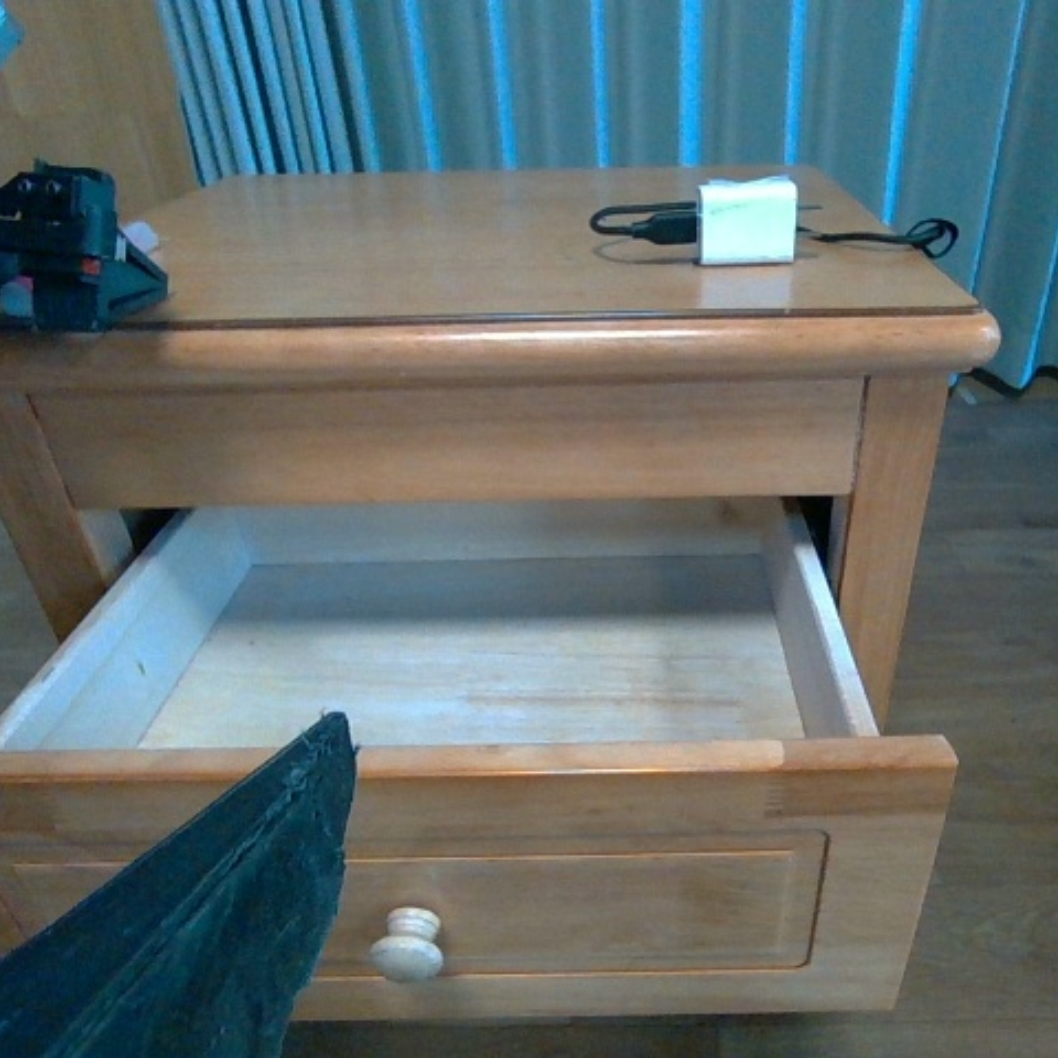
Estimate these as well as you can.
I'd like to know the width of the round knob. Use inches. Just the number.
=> 0.8
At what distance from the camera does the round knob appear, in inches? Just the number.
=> 11.5
